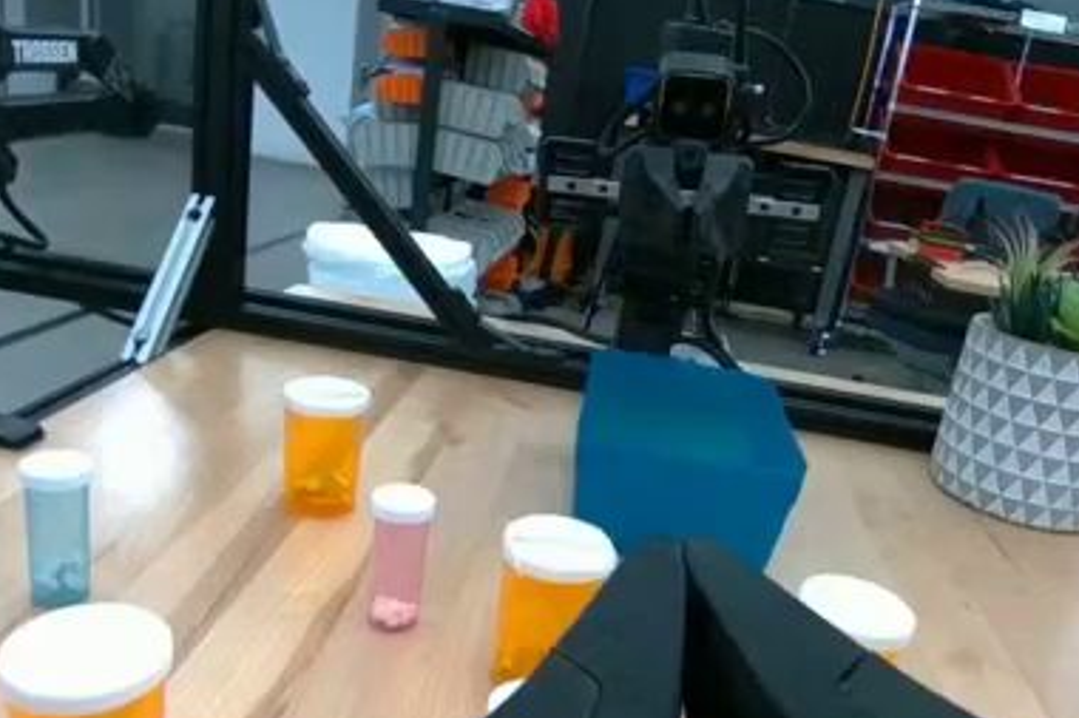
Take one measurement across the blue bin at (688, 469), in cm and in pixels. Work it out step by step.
True size ≈ 11.8 cm
Edge pixels: (578, 446), (803, 481)
Apparent size = √((803 − 578)² + (481 − 446)²) = 228 px
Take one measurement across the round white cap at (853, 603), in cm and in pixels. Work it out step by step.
True size ≈ 4.3 cm
Edge pixels: (814, 577), (909, 640)
Apparent size = √((909 − 814)² + (640 − 577)²) = 114 px
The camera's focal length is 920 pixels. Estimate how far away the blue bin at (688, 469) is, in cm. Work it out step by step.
Distance from the camera = focal length × true size / apparent size = 920 × 11.8 / 228 = 47.6 cm
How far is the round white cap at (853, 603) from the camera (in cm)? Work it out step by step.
Distance from the camera = focal length × true size / apparent size = 920 × 4.3 / 114 = 34.7 cm
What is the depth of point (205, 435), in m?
0.564
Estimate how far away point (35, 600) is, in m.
0.379
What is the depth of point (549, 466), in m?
0.602
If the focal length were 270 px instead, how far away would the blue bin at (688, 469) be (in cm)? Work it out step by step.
Distance from the camera = focal length × true size / apparent size = 270 × 11.8 / 228 = 14.0 cm
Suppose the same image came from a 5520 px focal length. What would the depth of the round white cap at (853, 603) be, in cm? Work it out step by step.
Distance from the camera = focal length × true size / apparent size = 5520 × 4.3 / 114 = 208.2 cm
